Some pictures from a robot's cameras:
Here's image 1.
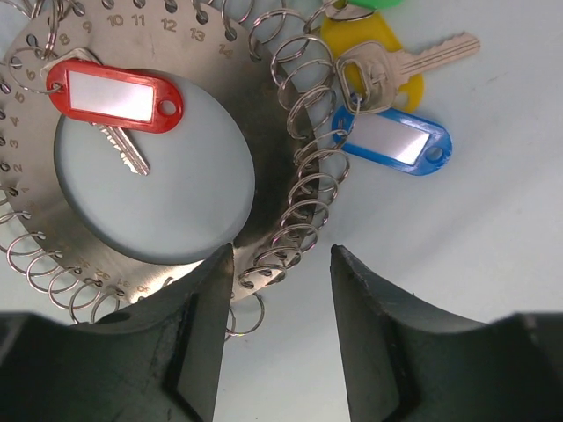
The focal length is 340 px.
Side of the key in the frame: right.
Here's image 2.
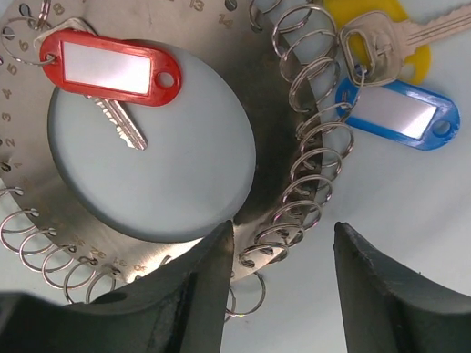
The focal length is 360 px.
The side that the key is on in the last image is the right.
